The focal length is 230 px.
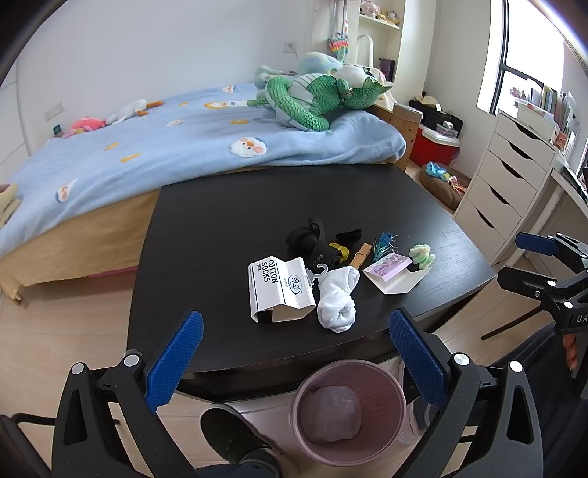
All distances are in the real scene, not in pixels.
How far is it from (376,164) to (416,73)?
1.488 meters

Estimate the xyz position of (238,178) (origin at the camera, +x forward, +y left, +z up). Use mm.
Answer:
(449, 123, 150)

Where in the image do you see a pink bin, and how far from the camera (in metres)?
(347, 410), 0.437 metres

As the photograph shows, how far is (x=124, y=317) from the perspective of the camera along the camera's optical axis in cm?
58.5

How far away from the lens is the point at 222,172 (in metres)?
0.459

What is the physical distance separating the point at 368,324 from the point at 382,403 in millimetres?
289

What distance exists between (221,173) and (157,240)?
217 millimetres

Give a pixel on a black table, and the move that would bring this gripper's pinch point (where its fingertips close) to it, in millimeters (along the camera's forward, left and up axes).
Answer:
(228, 205), offset (251, 121, 112)

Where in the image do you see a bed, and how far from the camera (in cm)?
(147, 147), 50.4 cm

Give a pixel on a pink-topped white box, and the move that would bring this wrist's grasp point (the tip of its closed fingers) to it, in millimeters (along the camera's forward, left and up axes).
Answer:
(393,274), offset (140, -124, 3)

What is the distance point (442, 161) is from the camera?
1.389m

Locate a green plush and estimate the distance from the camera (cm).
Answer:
[315,99], 51.2 cm

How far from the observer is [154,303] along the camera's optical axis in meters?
0.241

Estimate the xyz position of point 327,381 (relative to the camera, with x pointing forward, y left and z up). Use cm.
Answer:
(44.6, -7.0, -29.7)

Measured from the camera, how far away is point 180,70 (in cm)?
96.5

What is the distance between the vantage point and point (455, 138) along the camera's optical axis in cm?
125.5

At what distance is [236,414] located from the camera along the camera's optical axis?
43.1 cm

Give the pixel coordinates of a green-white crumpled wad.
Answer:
(421, 255)

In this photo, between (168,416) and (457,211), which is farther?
(457,211)

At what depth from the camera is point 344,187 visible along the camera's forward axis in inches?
17.46

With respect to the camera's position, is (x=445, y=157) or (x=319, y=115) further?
(x=445, y=157)

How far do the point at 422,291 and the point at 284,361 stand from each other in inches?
8.04
